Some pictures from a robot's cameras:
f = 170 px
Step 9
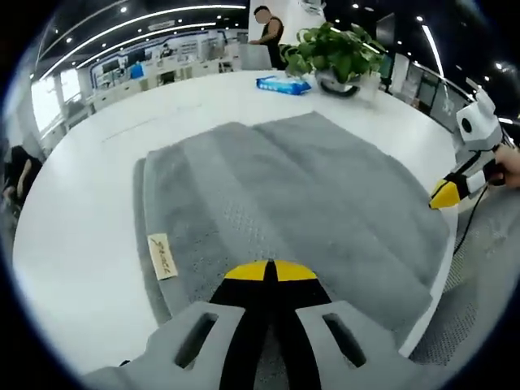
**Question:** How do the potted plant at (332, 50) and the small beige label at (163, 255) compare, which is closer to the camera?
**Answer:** small beige label

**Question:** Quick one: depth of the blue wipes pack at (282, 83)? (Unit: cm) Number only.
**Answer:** 47.7

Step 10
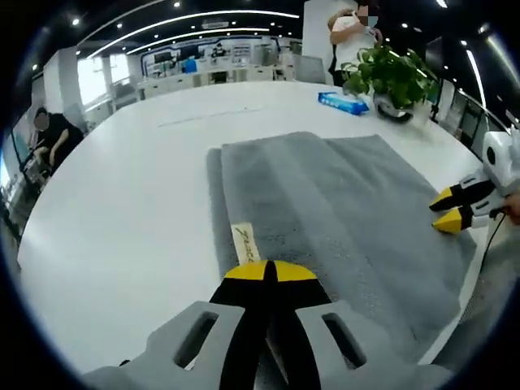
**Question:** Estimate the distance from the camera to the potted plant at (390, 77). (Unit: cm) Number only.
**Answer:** 37.6

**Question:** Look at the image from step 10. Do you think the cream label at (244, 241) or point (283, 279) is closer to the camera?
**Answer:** point (283, 279)

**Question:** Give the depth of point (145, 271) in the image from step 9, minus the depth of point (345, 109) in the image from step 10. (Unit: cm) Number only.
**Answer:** -37.1

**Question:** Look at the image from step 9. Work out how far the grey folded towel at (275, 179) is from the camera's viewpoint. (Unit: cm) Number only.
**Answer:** 17.9

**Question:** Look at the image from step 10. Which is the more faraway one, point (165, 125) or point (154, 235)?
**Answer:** point (165, 125)

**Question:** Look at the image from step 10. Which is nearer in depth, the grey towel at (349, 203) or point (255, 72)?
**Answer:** grey towel at (349, 203)

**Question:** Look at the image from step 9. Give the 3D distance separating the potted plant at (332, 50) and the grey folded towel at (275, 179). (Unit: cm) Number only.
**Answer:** 54.6

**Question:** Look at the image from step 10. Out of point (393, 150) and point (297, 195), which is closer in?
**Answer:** point (297, 195)

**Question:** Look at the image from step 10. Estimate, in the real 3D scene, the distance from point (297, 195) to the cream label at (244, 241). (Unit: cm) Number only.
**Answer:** 7.7

